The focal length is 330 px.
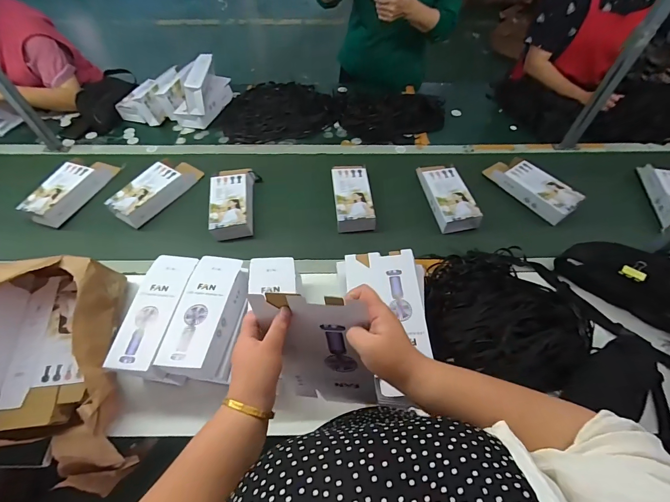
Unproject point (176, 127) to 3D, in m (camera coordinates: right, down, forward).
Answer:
(-0.515, -0.400, 1.074)

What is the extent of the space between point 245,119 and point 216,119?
0.092m

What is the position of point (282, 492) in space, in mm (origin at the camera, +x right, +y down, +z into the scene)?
(-42, 194, 265)

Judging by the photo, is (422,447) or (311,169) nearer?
(422,447)

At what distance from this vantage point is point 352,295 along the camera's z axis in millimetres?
393

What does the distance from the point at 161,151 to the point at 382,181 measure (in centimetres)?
68.3

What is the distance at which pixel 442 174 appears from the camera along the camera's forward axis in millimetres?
896

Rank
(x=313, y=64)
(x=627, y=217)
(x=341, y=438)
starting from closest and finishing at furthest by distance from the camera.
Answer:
(x=341, y=438) → (x=627, y=217) → (x=313, y=64)

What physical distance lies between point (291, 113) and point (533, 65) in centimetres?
80.1

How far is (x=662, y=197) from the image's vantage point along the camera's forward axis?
2.701 feet

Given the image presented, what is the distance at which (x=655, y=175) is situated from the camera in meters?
0.851

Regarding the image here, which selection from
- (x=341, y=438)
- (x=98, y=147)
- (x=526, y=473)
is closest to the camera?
(x=526, y=473)

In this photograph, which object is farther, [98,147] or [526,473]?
[98,147]

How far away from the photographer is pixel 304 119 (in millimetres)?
1086

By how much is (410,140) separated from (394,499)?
3.152 ft

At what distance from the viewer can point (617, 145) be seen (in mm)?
958

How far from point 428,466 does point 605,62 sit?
50.76 inches

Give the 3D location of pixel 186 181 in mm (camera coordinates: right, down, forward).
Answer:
(-425, -199, 947)

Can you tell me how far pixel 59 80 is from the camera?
1051 millimetres

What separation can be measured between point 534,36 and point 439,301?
0.916 meters

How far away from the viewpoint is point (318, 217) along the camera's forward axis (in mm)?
921

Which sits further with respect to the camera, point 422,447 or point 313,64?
point 313,64

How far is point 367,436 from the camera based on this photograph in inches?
12.09
